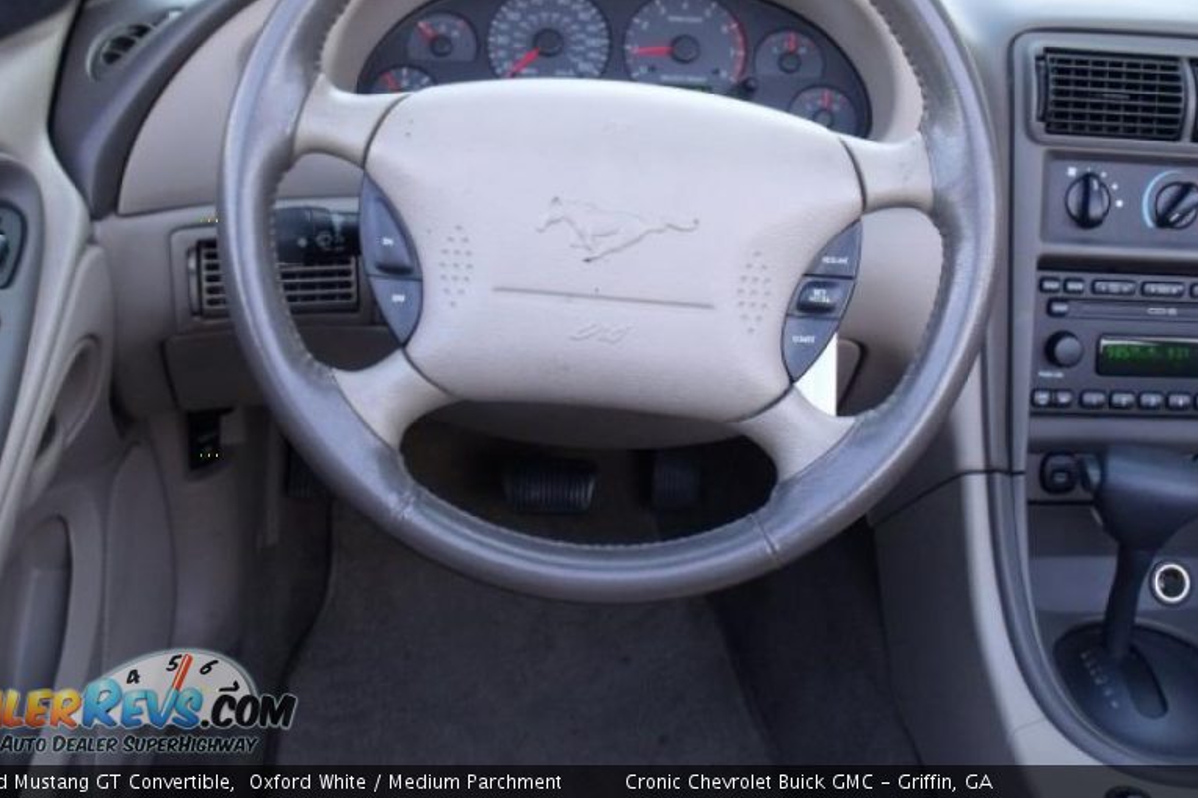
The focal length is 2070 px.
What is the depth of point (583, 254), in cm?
112.3
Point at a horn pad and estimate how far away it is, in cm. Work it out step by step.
Position in the image: (606, 238)
Edge pixels: (400, 215), (813, 257)
Apparent span = √((813 − 400)² + (257 − 215)²) = 415 px
Real span ≈ 22.7 cm
Depth = focal length × real span ÷ apparent span = 2070 × 22.7 ÷ 415 = 113.2 cm
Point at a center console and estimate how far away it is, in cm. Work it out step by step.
Position in the image: (1169, 371)
Edge pixels: (1162, 753), (1175, 39)
Apparent span = √((1175 − 1162)² + (753 − 39)²) = 714 px
Real span ≈ 47.5 cm
Depth = focal length × real span ÷ apparent span = 2070 × 47.5 ÷ 714 = 137.7 cm
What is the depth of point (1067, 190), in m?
1.363
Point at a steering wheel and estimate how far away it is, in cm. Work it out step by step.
Position in the image: (602, 233)
Edge pixels: (226, 183), (990, 283)
Apparent span = √((990 − 226)² + (283 − 183)²) = 771 px
Real span ≈ 41.9 cm
Depth = focal length × real span ÷ apparent span = 2070 × 41.9 ÷ 771 = 112.5 cm
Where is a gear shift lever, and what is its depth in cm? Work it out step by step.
Position in the image: (1140, 656)
Edge pixels: (1131, 446), (1159, 750)
Apparent span = √((1159 − 1131)² + (750 − 446)²) = 305 px
Real span ≈ 20.1 cm
Depth = focal length × real span ÷ apparent span = 2070 × 20.1 ÷ 305 = 136.4 cm
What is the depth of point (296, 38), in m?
1.117
